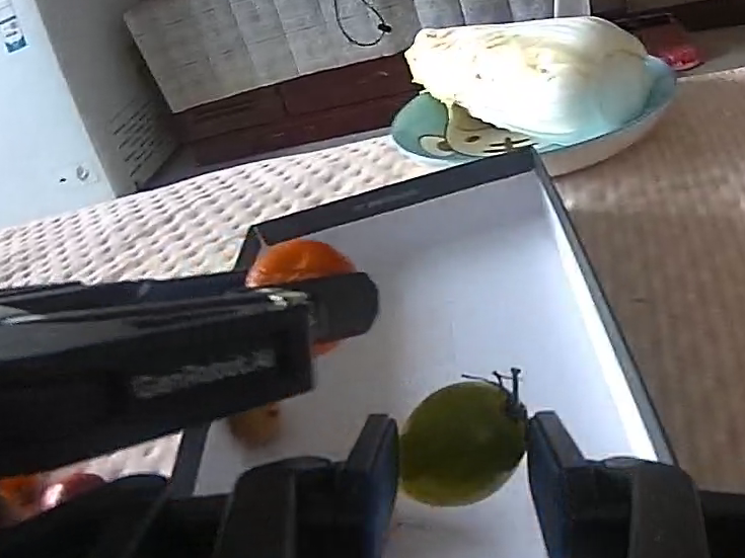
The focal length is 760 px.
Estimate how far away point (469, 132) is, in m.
0.572
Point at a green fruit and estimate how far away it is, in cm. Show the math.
Position in the image: (462, 443)
Opposite edges: (455, 383), (469, 505)
Apparent span = sqrt((469 - 455)^2 + (505 - 383)^2) = 123 px
True span: about 2.5 cm
Depth = focal length * true span / apparent span = 760 * 2.5 / 123 = 15.4 cm
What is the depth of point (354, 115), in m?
1.949
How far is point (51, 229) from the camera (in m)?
0.661
